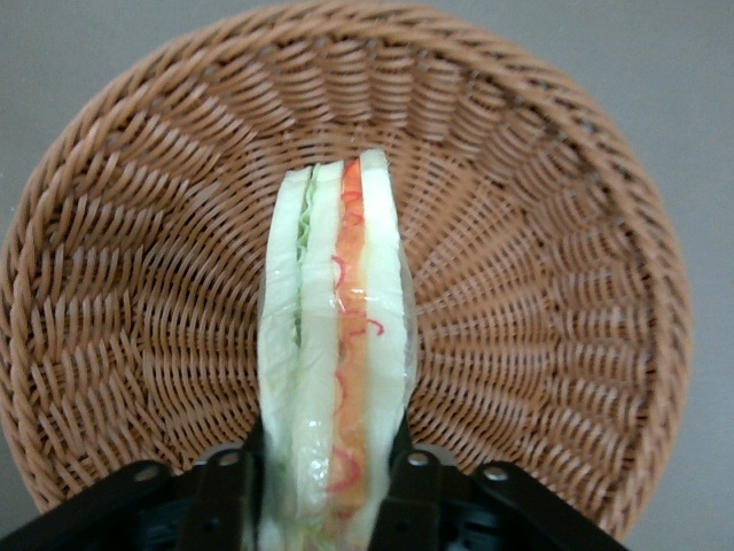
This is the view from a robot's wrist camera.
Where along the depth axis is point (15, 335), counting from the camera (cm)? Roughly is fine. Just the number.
18

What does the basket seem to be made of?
Woven wicker

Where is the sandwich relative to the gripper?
The sandwich is between the gripper's two black jaws.

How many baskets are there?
There is one basket.

